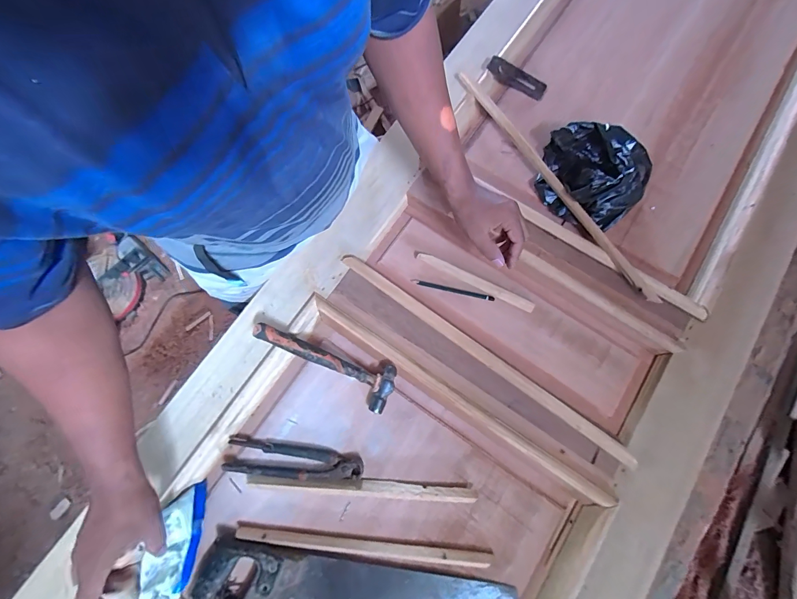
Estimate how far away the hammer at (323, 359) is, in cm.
58.3
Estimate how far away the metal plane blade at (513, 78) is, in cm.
75.0
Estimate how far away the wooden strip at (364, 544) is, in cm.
53.0
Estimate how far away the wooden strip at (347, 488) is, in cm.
54.7
